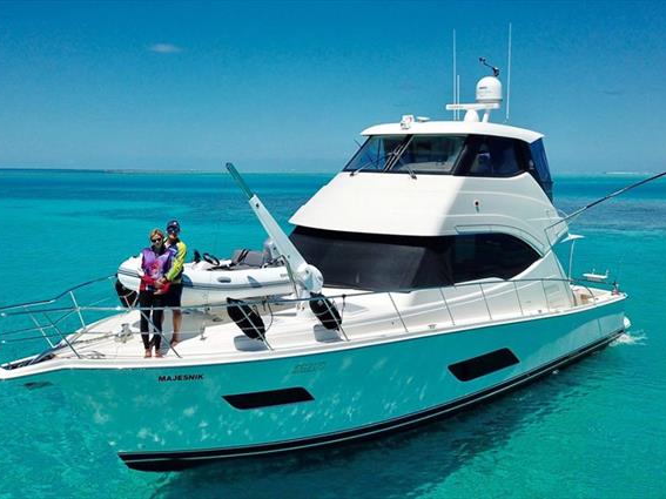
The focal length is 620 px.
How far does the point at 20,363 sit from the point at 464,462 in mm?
5473

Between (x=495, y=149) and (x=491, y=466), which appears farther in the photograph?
(x=495, y=149)

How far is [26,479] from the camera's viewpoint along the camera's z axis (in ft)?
24.3

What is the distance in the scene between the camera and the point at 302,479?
7.46 metres

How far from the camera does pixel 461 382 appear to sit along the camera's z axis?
28.2 feet

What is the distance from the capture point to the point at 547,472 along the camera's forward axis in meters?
7.92

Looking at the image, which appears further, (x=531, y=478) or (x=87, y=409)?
(x=531, y=478)

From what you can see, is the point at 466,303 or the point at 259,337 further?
the point at 466,303

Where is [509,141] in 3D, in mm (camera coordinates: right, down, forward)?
(2903, -1784, 10421)

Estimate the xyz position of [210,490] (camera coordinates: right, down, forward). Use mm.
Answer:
(-1429, 2814, 7217)

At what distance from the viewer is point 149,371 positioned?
6.35 metres

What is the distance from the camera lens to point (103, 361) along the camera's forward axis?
6.30m

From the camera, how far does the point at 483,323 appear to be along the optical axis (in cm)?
849

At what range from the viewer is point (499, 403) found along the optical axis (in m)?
9.78

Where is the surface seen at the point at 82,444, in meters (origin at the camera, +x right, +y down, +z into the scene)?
(-3.41, 2.66, 8.34)

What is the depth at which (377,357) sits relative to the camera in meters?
7.43

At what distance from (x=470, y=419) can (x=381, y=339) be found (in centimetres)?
271

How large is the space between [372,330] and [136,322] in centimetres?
308

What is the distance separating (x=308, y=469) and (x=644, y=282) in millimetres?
15854

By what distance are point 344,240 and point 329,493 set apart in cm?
367

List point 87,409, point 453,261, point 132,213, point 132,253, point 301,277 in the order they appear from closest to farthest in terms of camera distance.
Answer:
point 87,409, point 301,277, point 453,261, point 132,253, point 132,213

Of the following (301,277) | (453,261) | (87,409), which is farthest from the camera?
(453,261)

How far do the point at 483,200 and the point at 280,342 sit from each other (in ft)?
13.6
